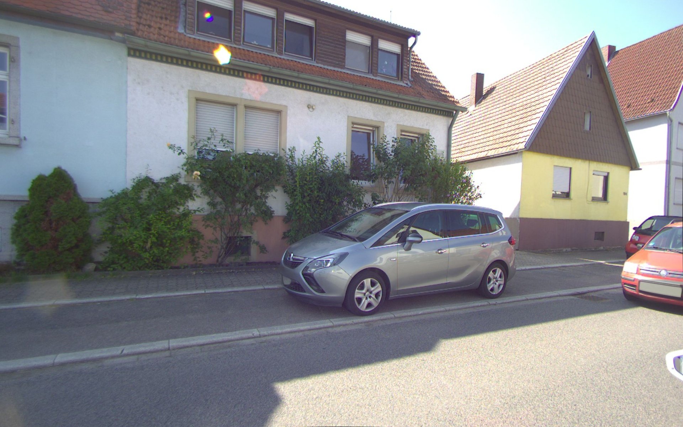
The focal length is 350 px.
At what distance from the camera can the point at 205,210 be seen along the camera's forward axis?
317 inches

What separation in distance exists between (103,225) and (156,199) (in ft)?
3.94

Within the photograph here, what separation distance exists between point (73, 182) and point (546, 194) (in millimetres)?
14824

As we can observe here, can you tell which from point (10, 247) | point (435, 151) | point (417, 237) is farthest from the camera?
point (435, 151)

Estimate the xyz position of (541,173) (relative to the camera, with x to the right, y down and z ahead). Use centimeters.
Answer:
(758, -156, 1343)

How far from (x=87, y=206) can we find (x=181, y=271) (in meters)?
2.22

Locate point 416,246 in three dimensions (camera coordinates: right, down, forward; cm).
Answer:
(115, 45, 553)

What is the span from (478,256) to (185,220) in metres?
5.94

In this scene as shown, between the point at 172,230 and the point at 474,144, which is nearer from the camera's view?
the point at 172,230

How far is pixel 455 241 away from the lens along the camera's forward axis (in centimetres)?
592

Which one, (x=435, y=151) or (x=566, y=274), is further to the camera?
(x=435, y=151)

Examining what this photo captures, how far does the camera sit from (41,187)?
244 inches

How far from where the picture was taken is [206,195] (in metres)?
7.77

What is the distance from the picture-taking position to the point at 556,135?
13668mm

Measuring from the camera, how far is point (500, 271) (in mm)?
6572

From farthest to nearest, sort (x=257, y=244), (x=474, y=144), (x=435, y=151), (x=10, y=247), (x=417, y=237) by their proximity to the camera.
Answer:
(x=474, y=144), (x=435, y=151), (x=257, y=244), (x=10, y=247), (x=417, y=237)

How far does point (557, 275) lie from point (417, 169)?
4209mm

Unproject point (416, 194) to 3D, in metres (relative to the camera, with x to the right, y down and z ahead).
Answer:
(2.24, -0.64, 10.79)

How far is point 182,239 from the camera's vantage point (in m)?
7.52

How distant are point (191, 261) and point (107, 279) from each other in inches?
74.0

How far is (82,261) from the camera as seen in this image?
678 centimetres

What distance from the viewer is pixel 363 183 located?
400 inches

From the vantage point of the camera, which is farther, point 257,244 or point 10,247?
point 257,244
